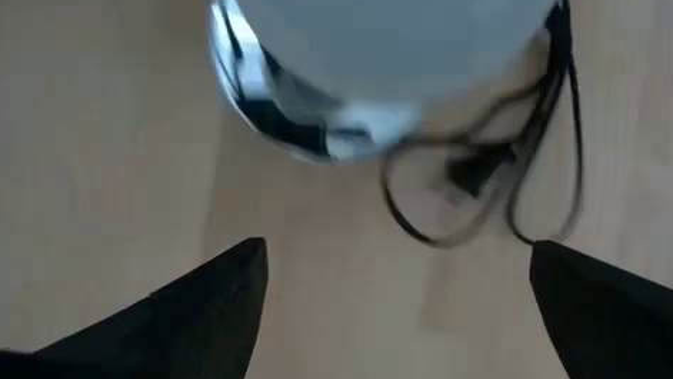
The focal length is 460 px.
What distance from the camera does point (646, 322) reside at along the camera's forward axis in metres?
0.069

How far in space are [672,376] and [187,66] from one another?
9.34 inches

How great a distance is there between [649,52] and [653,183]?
0.086 m

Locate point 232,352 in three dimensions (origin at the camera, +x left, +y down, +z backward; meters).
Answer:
(0.019, 0.030, -0.087)

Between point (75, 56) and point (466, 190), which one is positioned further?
point (466, 190)

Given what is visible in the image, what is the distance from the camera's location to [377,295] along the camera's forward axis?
10.65 inches

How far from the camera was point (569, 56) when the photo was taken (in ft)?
0.912

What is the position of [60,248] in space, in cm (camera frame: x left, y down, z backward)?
(14.0, 3.0, -24.2)

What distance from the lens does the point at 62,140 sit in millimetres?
238

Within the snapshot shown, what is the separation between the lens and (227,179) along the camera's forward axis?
0.252m

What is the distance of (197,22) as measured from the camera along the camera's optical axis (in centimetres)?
24.3

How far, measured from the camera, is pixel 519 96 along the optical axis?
275mm

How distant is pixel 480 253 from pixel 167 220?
180mm

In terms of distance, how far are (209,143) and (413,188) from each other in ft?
0.381

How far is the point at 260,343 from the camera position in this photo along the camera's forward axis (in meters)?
0.262

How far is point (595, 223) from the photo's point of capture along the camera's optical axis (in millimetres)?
290

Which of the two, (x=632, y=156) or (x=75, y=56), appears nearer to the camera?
(x=75, y=56)

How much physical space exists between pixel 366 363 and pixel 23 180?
20.6 centimetres

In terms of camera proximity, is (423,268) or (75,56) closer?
(75,56)

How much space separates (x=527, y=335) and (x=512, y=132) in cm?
12.7

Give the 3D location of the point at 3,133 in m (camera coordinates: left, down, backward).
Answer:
(0.163, -0.027, -0.233)
